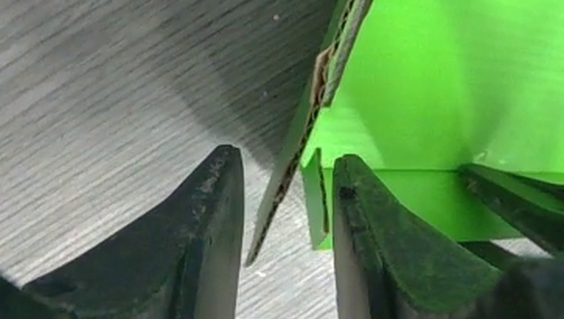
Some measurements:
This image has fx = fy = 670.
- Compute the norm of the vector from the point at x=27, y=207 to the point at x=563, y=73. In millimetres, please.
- Around 156 mm, point to point.
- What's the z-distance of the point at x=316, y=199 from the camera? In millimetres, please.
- Roughly 180 mm from the viewpoint.
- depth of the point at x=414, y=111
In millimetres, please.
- Somewhere near 191 mm.
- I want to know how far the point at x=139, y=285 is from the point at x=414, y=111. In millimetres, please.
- Straight line: 132 mm.
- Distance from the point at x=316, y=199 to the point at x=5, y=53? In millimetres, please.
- Close to 85 mm.
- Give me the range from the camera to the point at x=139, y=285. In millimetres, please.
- About 74 mm.
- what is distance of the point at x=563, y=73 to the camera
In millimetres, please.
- 201 mm, roughly.
